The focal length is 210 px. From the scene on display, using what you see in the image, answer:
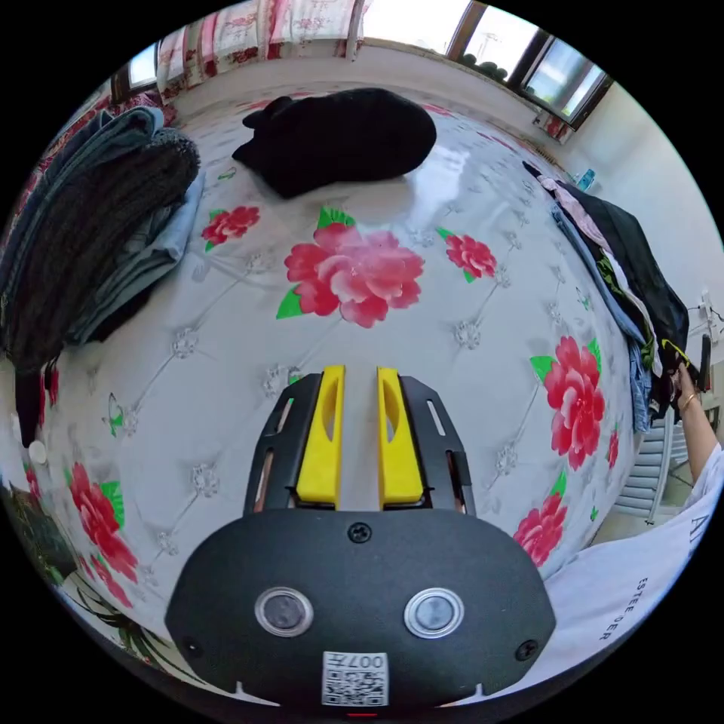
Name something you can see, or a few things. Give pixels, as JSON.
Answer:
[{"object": "folded black garment", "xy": [338, 139]}]

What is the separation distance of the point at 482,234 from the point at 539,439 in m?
0.32

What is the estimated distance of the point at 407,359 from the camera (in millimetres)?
211

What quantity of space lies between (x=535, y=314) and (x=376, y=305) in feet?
0.83

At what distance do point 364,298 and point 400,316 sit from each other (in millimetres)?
42

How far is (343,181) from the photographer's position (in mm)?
261

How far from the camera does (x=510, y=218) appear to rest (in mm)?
316

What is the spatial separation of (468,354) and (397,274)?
12.4cm

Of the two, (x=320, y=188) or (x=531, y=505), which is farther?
(x=320, y=188)

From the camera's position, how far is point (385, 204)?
0.857ft

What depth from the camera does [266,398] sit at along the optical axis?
0.18 meters

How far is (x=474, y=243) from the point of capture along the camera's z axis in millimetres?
269

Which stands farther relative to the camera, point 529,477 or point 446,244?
point 446,244

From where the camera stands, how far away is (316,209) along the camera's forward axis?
0.24 m

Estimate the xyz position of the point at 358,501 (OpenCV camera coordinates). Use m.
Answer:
(-0.005, 0.123, 0.173)

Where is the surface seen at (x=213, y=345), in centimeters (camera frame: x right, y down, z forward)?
(-15.5, -2.2, 18.6)

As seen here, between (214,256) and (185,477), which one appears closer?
(185,477)

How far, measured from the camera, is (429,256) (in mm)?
247
